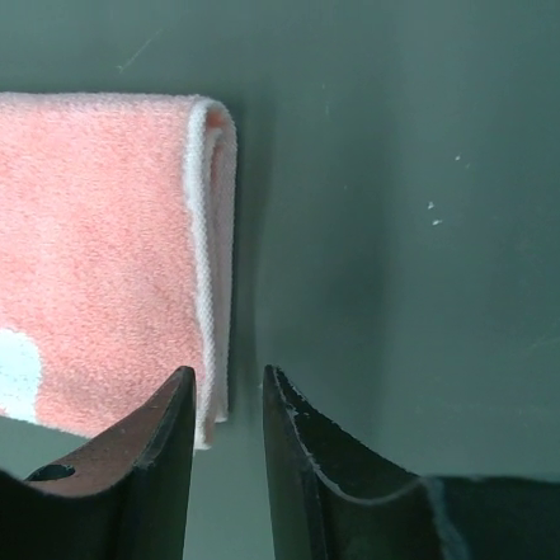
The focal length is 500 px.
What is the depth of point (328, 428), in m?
0.096
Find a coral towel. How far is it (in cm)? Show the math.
Pixel: (33, 244)
Endpoints: (27, 421), (36, 96)
Span in pixels = sqrt((36 - 27)^2 + (421 - 96)^2) = 325 px
Actual span ≈ 11.4 cm
Distance = focal length * actual span / span in pixels = 500 * 11.4 / 325 = 17.5 cm
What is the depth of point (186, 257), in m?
0.156
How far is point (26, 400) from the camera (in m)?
0.180
